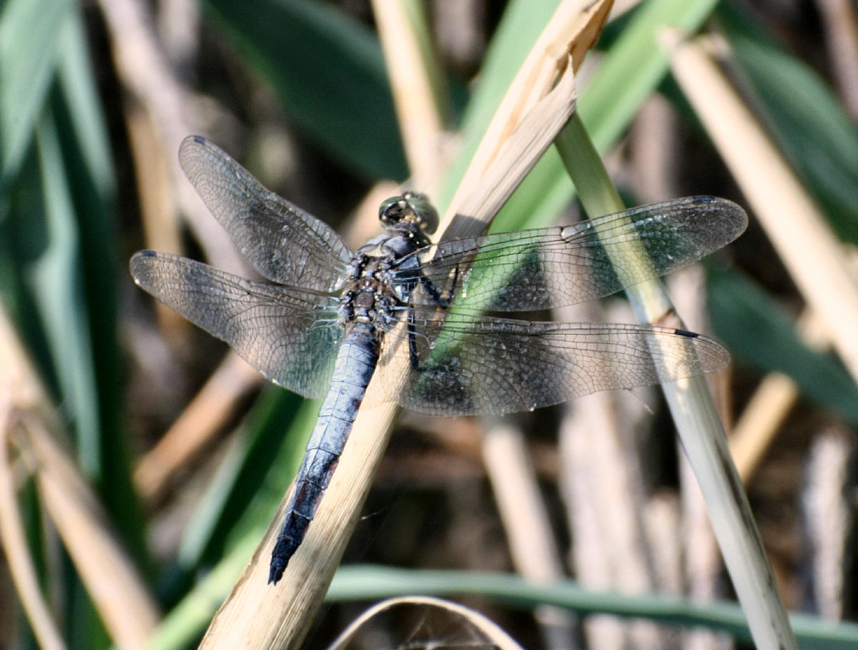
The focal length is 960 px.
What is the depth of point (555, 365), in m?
0.106
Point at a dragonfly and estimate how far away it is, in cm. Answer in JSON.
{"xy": [426, 307], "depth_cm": 11.4}
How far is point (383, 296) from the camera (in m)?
0.119
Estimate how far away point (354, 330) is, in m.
0.119
